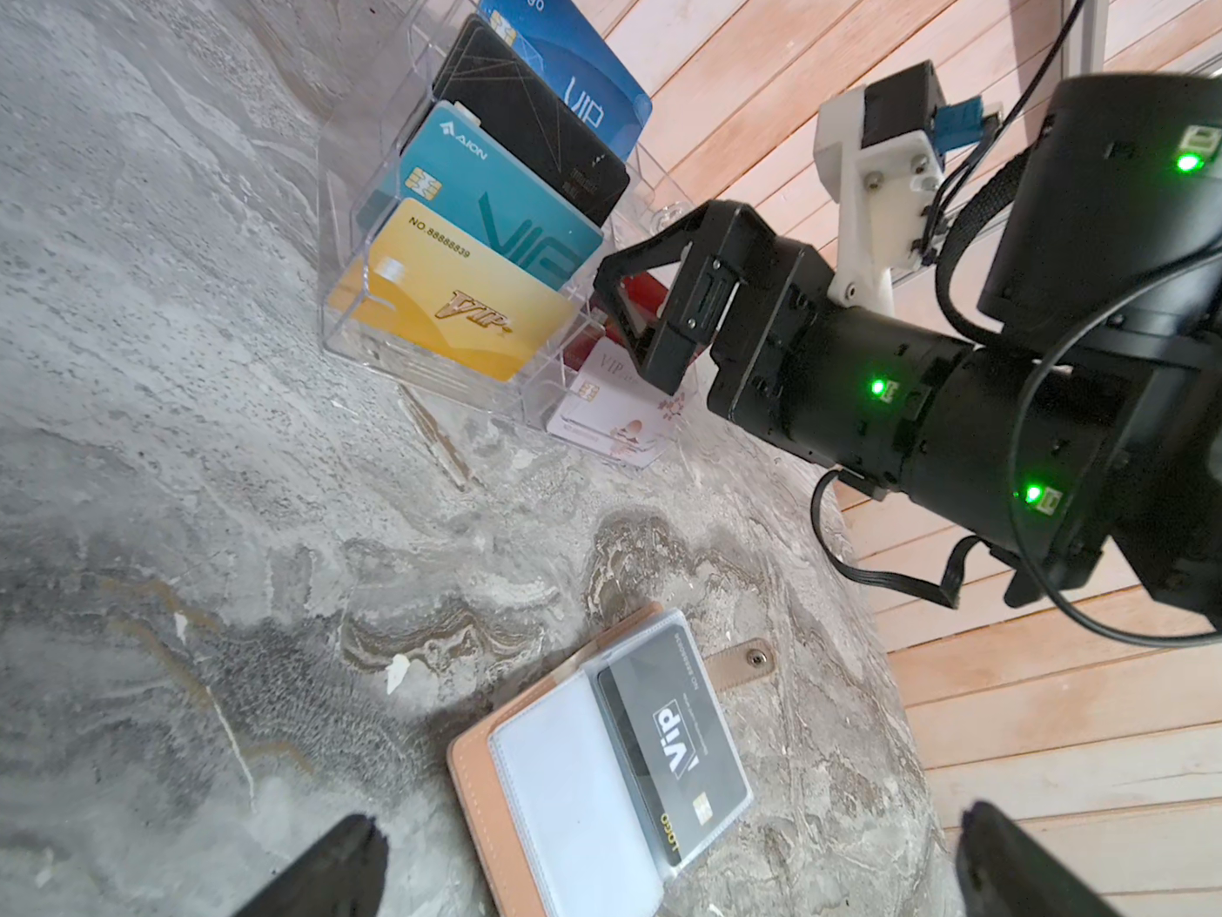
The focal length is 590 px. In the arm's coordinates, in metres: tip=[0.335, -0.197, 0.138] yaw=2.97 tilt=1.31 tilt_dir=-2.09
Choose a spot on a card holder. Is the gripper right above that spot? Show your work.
Card holder: pixel (553, 798)
Where the gripper would land: (286, 913)
Error right in the picture ≈ 0.077 m
Error up in the picture ≈ 0.038 m
Picture right, in the arm's axes = (cos(yaw), sin(yaw)) = (cos(2.97), sin(2.97)) = (-0.985, 0.171)
Picture up, in the arm's axes = (-sin(yaw), cos(yaw)) = (-0.171, -0.985)
Move = error right × picture right + error up × picture up = 0.077 × (-0.985, 0.171) + 0.038 × (-0.171, -0.985) = (-0.082, -0.024) m
Goal = tip + move = (0.335, -0.197) + (-0.082, -0.024) = (0.253, -0.221) m
Distance to move = √((-0.082)² + (-0.024)²) = 0.085 m
Lined up (within 0.02 m)? 0.085 ≥ 0.02, so no
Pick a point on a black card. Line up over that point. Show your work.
Black card: pixel (671, 743)
Where the gripper would land: (286, 913)
Error right in the picture ≈ 0.138 m
Error up in the picture ≈ 0.070 m
Picture right, in the arm's axes = (cos(yaw), sin(yaw)) = (cos(2.97), sin(2.97)) = (-0.985, 0.171)
Picture up, in the arm's axes = (-sin(yaw), cos(yaw)) = (-0.171, -0.985)
Move = error right × picture right + error up × picture up = 0.138 × (-0.985, 0.171) + 0.070 × (-0.171, -0.985) = (-0.148, -0.045) m
Goal = tip + move = (0.335, -0.197) + (-0.148, -0.045) = (0.187, -0.242) m
Distance to move = √((-0.148)² + (-0.045)²) = 0.155 m
Lined up already (within 0.02 m)? 0.155 ≥ 0.02, so no
